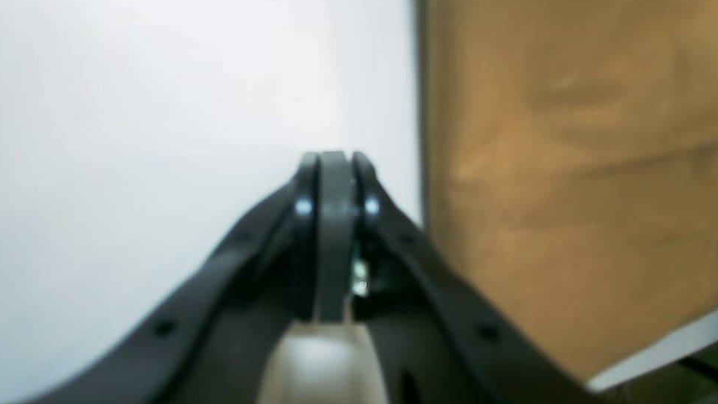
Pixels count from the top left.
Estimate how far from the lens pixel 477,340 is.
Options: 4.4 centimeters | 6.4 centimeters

6.4 centimeters

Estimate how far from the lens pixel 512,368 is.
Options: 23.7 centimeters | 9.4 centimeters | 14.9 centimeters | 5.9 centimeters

5.9 centimeters

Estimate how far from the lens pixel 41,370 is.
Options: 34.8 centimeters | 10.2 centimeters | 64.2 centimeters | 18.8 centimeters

10.2 centimeters

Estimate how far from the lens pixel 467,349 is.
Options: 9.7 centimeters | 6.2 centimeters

6.2 centimeters

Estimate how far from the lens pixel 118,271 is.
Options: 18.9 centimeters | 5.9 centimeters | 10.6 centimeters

10.6 centimeters

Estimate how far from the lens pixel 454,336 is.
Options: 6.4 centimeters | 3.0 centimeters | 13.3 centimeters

6.4 centimeters

